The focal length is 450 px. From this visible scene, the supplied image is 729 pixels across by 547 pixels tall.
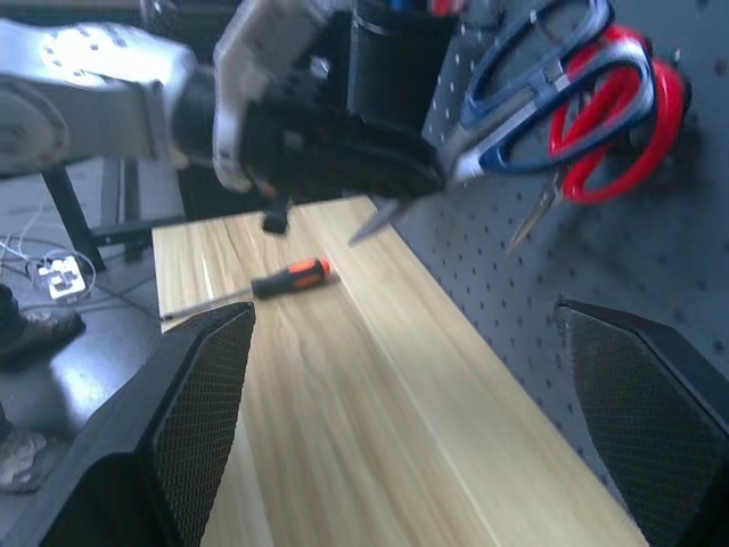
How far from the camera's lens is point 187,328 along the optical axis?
8.3 cm

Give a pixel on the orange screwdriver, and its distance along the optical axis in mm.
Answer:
(256, 287), 459 mm

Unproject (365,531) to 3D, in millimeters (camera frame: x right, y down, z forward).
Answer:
(4, 174, 299)

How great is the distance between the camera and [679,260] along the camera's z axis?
0.778ft

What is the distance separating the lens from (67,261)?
1340 mm

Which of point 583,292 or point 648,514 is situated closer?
point 648,514

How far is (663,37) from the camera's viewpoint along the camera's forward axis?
0.218 metres

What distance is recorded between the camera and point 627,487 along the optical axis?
0.078 m

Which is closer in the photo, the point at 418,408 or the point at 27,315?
the point at 418,408

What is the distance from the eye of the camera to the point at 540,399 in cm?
37.6

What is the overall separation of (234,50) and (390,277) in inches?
13.25

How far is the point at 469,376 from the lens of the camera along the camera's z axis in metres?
0.403

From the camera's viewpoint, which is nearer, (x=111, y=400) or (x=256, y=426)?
(x=111, y=400)

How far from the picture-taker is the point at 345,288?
0.487m

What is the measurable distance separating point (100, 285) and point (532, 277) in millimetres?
1345

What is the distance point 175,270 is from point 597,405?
475 mm

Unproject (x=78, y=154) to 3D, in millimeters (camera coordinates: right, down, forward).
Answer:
(-150, -64, 238)

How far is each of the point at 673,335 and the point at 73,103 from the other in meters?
0.260
